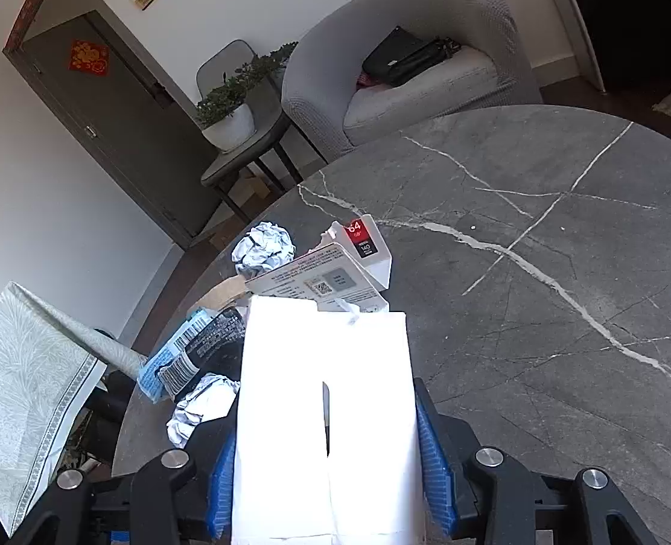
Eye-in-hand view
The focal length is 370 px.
<question>If I'm looking through this camera, how far away is the spot at pixel x=338, y=351? Answer in a sentence.</question>
<answer>From the viewpoint of this photo, the spot at pixel x=338, y=351 is 10.9 centimetres away.</answer>
<question>Work out how far the spot at pixel x=187, y=490 is from the camera's viewpoint. Answer in a sentence.</question>
<answer>Seen from the camera, the spot at pixel x=187, y=490 lies at a depth of 6.6 centimetres.</answer>
<question>What's the camera depth reading for the spot at pixel x=522, y=133? Answer in a sentence.</question>
<answer>Along the camera's viewing axis, the spot at pixel x=522, y=133 is 24.1 centimetres out.</answer>
<question>Quick sanity check: the spot at pixel x=258, y=57 more than 300 centimetres out from the camera?</question>
<answer>no</answer>
<question>Let me check the distance from the spot at pixel x=338, y=351 to the spot at pixel x=200, y=517. Answer in a sentence.</question>
<answer>Taking depth into account, the spot at pixel x=338, y=351 and the spot at pixel x=200, y=517 are 6.3 centimetres apart.</answer>
<question>Compute the depth of the spot at pixel x=337, y=31 in camera coordinates. Answer in a sentence.</question>
<answer>The image puts the spot at pixel x=337, y=31 at a depth of 118.9 centimetres.</answer>
<question>Distance of the spot at pixel x=138, y=308 from camera < 400 centimetres?</question>
<answer>yes</answer>
